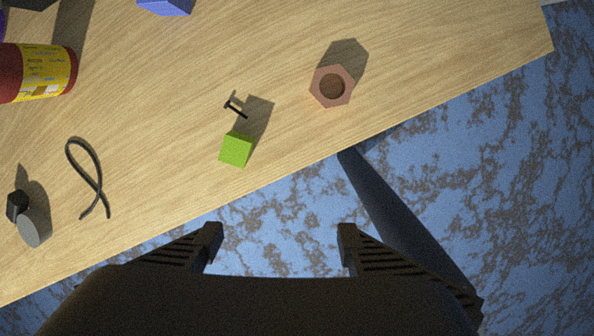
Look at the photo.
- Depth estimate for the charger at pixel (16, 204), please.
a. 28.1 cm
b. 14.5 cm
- a
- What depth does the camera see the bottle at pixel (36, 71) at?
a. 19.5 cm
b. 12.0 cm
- a
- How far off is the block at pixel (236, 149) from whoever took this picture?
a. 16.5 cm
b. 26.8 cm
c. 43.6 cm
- b
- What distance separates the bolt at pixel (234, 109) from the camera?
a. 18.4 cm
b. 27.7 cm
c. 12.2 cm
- b
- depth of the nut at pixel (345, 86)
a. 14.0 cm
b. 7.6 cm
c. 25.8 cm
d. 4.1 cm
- c
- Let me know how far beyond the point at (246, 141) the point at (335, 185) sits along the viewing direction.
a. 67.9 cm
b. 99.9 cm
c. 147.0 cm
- b
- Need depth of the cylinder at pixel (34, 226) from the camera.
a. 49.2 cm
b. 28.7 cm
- b
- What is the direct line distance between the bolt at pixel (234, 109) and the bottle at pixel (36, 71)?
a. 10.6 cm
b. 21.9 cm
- b
